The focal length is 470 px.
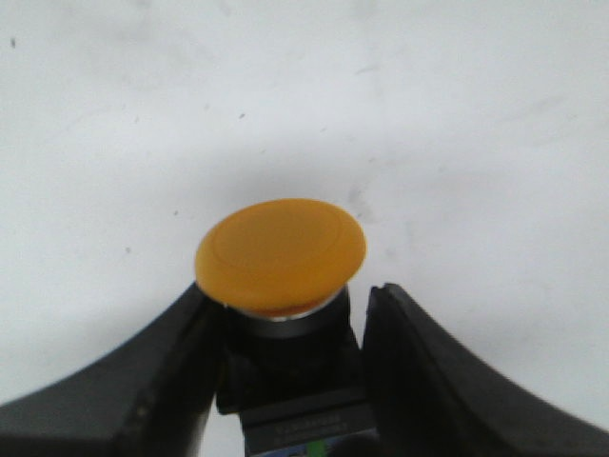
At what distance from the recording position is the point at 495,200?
0.20 m

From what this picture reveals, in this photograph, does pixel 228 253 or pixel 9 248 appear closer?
pixel 228 253

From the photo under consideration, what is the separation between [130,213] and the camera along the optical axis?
0.18 m

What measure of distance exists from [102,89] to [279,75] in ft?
0.22

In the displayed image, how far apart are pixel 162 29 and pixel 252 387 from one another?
0.14 metres

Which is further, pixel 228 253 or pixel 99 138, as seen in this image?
pixel 99 138

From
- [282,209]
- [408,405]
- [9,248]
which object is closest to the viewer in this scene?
[408,405]

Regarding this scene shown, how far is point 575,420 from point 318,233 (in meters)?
0.06

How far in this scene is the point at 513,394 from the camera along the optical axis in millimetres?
74

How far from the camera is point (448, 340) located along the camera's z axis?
9.0 centimetres

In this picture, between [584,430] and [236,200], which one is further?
[236,200]

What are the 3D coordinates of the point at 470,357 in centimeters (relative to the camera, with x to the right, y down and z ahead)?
(3.0, 2.7, 8.5)

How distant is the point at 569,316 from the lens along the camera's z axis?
19.9cm

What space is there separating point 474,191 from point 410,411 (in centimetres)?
12.6

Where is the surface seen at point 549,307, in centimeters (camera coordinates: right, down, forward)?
(10.3, 4.2, 19.8)

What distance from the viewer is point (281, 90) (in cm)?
18.8

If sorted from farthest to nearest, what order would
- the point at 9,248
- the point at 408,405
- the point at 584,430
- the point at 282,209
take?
the point at 9,248
the point at 282,209
the point at 408,405
the point at 584,430

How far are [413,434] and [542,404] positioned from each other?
0.03 meters

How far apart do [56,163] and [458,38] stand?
0.17 meters

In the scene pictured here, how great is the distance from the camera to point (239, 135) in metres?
0.19

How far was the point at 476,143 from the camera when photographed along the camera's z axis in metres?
0.20

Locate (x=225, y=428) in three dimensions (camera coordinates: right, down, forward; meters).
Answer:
(-0.031, 0.086, 0.183)

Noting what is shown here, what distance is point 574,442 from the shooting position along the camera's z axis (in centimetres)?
6.2
